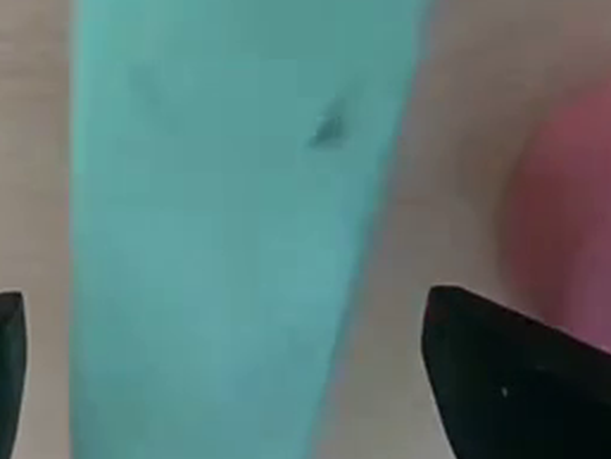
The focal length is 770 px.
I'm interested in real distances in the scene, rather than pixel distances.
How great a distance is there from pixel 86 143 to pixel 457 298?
0.196 ft

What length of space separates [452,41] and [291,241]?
0.056m

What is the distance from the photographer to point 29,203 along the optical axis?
122 millimetres

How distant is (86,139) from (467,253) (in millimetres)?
82

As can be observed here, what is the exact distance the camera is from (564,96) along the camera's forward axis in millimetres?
120

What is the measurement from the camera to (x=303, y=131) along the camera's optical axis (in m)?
0.065

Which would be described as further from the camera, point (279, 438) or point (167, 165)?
point (279, 438)

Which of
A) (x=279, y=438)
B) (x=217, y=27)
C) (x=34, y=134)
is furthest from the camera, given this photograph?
(x=34, y=134)

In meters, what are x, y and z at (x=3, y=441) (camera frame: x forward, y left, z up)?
(0.090, 0.037, -0.026)

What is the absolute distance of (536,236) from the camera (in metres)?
0.116

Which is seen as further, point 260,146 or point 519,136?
point 519,136

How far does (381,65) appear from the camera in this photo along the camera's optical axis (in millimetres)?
62

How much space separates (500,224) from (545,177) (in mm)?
14

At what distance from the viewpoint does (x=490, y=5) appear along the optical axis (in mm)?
113

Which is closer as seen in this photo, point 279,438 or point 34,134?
point 279,438

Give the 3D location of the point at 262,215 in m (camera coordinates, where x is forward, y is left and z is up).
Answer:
(0.070, 0.004, 0.001)

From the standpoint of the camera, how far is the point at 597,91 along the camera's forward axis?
11.7 cm

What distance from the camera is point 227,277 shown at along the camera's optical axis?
0.244 feet

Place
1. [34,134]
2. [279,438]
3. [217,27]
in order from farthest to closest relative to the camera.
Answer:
[34,134] > [279,438] > [217,27]

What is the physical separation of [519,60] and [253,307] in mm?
63

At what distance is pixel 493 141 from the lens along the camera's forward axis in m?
0.123

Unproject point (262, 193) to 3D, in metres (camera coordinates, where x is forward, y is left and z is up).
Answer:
(0.069, 0.004, 0.003)

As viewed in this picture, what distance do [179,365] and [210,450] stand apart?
1.5cm
